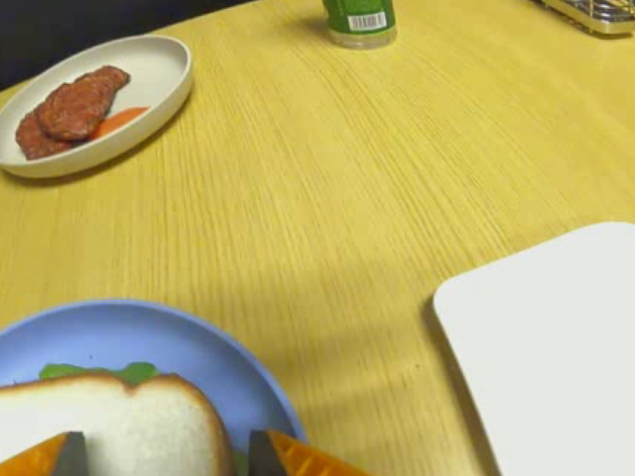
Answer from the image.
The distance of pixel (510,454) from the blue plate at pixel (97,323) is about 19.8 cm.
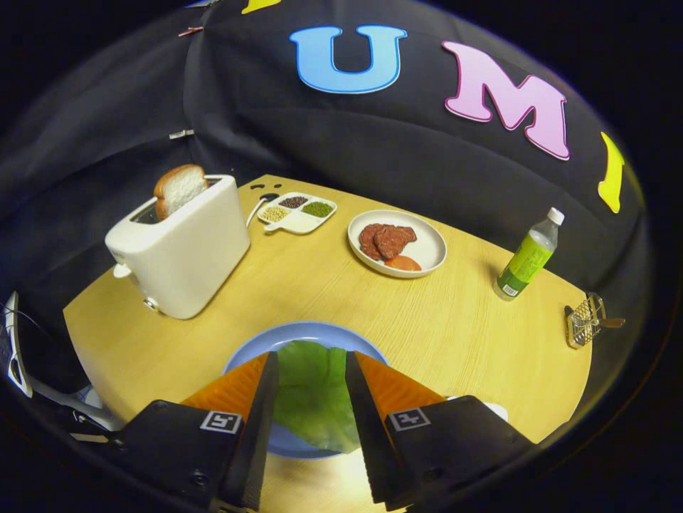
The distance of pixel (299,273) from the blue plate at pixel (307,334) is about 14.3 cm.
